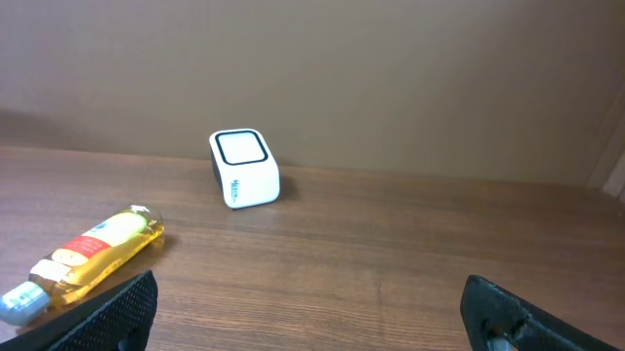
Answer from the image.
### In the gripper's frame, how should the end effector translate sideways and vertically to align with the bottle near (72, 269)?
Left 0.228 m and down 0.137 m.

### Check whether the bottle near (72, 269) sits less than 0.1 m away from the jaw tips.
No.

